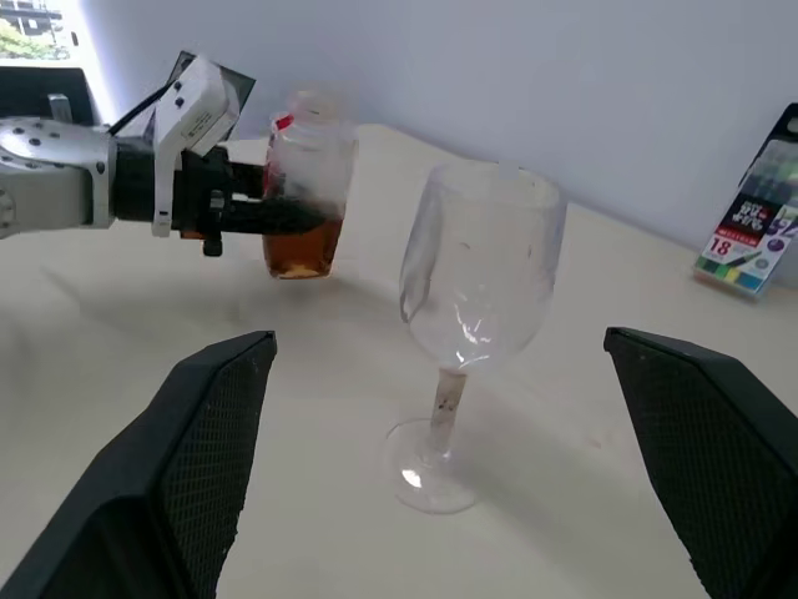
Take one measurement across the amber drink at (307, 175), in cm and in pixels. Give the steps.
Real size: about 14.8 cm
Endpoints: (292, 278), (321, 90)
Size in pixels = sqrt((321 - 292)^2 + (278 - 90)^2) = 190 px
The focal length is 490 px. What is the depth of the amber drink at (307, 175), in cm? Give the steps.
Distance from the camera = focal length * real size / size in pixels = 490 * 14.8 / 190 = 38.2 cm
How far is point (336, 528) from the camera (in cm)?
24.4
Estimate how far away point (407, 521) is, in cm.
25.2
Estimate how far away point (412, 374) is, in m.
0.348
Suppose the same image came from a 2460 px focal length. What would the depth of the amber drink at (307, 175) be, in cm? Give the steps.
Distance from the camera = focal length * real size / size in pixels = 2460 * 14.8 / 190 = 191.6 cm
